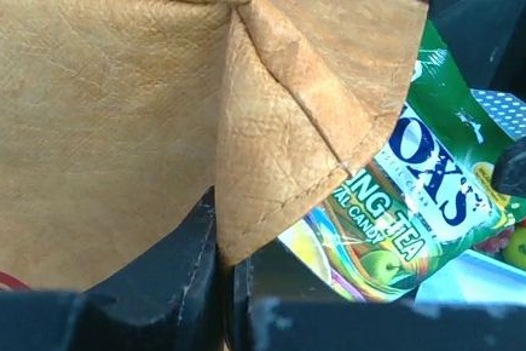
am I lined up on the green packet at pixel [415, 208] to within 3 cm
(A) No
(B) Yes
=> A
